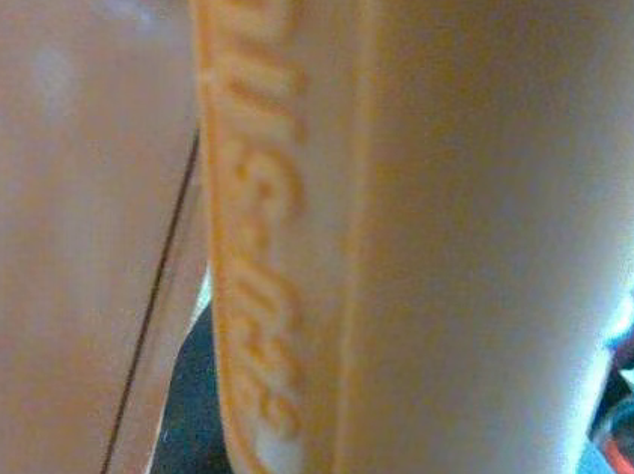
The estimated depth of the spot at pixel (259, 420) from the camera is 6.5 centimeters.
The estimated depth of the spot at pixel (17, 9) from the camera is 36.2 centimeters.
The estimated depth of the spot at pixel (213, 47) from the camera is 5.1 centimeters.
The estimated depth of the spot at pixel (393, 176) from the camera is 4.6 centimeters.
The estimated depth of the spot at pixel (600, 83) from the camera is 4.1 centimeters.
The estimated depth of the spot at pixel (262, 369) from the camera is 6.2 centimeters.
